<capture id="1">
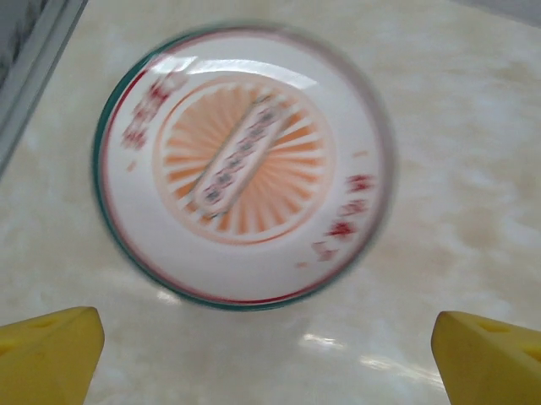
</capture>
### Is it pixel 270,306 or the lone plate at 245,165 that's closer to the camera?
pixel 270,306

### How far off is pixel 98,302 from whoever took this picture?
approximately 22.5 centimetres

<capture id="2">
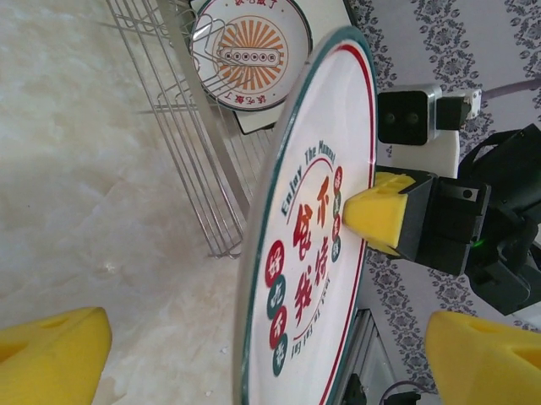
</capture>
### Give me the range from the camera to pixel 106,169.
approximately 33.7 centimetres

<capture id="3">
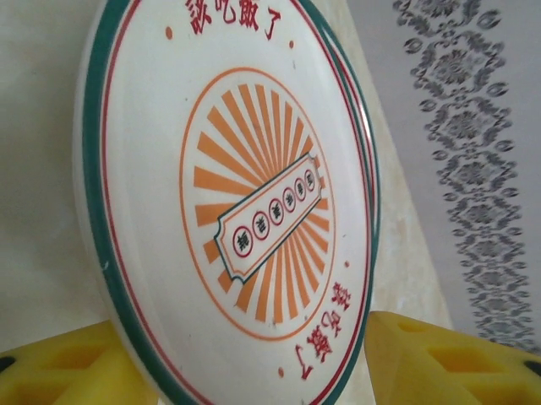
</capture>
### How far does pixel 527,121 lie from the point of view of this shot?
approximately 29.1 centimetres

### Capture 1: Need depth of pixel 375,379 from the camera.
approximately 22.8 centimetres

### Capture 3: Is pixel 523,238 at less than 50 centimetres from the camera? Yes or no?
yes

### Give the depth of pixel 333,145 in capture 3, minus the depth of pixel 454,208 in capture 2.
-4.1 centimetres

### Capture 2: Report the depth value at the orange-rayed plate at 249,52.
approximately 48.8 centimetres

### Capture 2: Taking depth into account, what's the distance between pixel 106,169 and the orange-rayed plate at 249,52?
approximately 27.9 centimetres

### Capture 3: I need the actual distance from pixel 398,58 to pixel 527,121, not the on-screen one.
approximately 12.7 centimetres

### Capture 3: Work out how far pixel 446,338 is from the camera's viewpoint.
approximately 7.3 centimetres

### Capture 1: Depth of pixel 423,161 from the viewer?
approximately 26.1 centimetres

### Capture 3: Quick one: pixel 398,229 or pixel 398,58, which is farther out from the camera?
pixel 398,229

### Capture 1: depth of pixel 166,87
approximately 23.8 centimetres

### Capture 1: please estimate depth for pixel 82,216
approximately 23.5 centimetres

